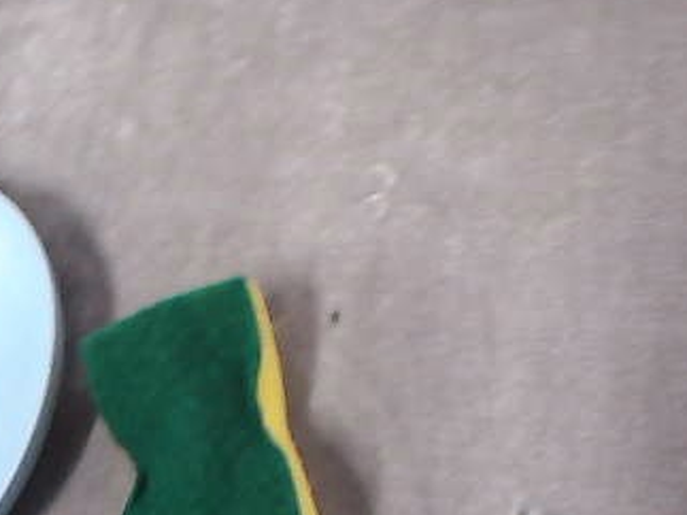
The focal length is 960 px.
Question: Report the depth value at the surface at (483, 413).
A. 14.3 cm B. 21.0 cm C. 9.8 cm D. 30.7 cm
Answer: D. 30.7 cm

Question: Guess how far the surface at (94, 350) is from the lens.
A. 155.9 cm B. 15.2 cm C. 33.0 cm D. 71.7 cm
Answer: C. 33.0 cm

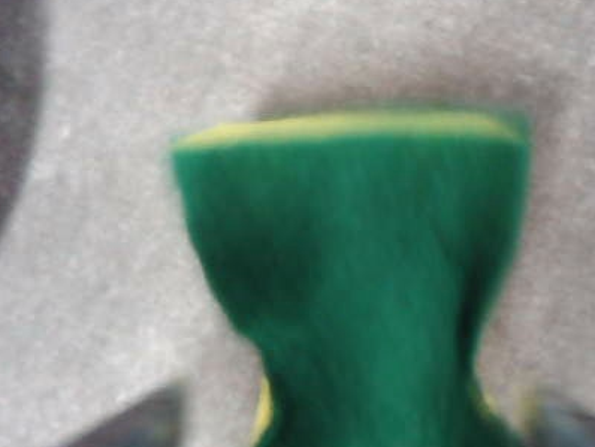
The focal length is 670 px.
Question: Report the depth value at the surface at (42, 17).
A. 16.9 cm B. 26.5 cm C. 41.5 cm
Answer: A. 16.9 cm

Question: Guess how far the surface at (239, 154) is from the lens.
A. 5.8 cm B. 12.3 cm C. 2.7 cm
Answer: B. 12.3 cm

